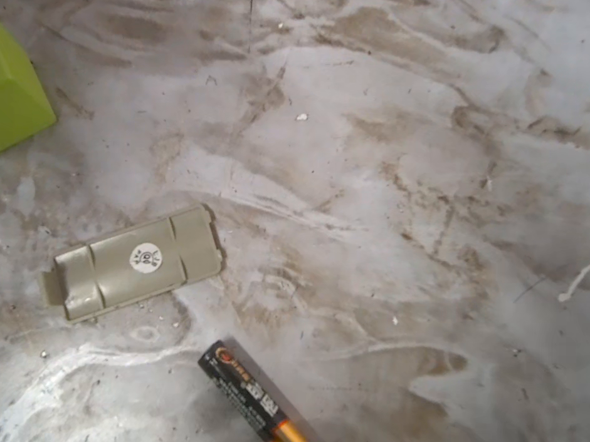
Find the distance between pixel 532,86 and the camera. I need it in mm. about 169mm
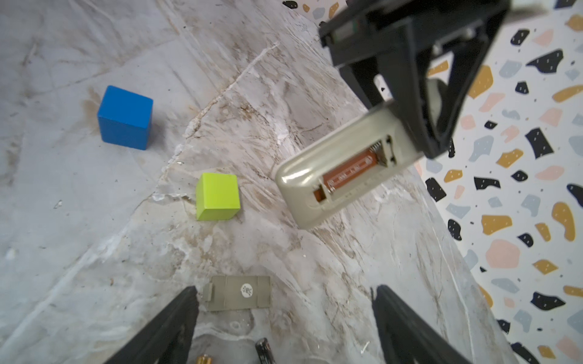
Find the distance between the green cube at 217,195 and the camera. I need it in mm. about 167mm
